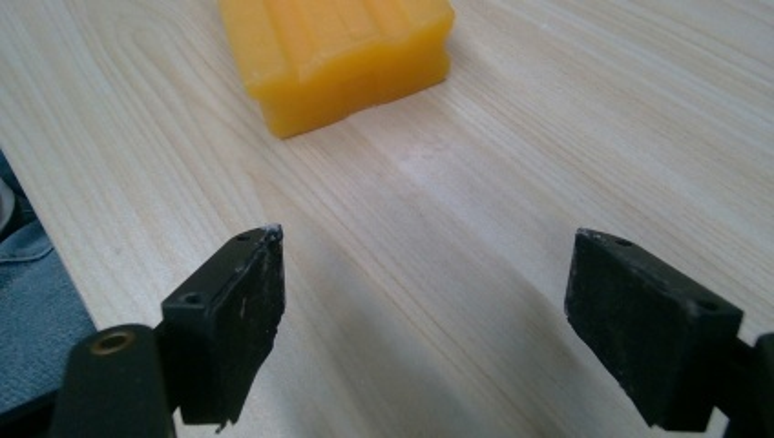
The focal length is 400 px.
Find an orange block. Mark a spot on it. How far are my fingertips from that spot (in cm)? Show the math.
Where the fingertips would meet: pixel (417, 241), depth ≈ 11.2 cm
Orange block: pixel (338, 55), depth ≈ 12.5 cm
Ahead = object depth − fingertip depth = 12.5 − 11.2 = 1.3 cm
Right of the fingertips ≈ -2.4 cm
Down from the fingertips ≈ -5.8 cm
Straight-line distance = √(ahead² + right² + down²) = √(1.3² + (-2.4)² + (-5.8)²) = 6.4 cm
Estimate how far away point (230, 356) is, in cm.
6.7
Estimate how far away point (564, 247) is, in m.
0.12
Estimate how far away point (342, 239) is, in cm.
13.1
